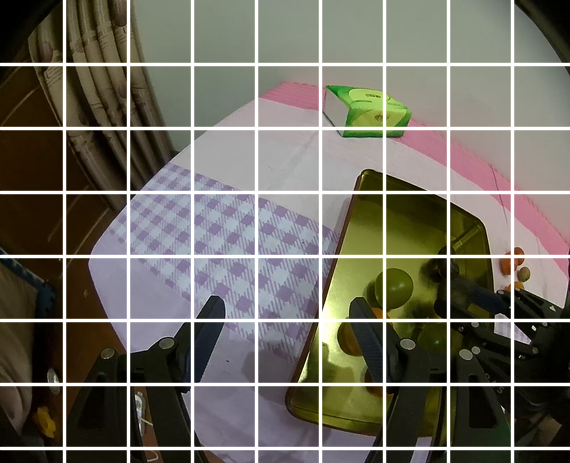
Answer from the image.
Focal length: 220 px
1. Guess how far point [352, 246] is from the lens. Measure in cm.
21.8
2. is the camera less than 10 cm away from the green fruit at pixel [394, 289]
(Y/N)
N
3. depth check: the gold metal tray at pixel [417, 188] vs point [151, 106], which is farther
point [151, 106]
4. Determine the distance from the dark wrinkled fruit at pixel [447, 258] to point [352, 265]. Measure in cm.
10.6
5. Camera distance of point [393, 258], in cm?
21.2
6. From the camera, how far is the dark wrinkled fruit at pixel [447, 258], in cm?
18.2
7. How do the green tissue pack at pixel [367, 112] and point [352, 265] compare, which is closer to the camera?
point [352, 265]
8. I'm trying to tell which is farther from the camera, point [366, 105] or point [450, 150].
point [450, 150]
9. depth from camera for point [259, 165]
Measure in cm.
27.8
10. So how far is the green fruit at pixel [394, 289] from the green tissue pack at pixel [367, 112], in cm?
26.9
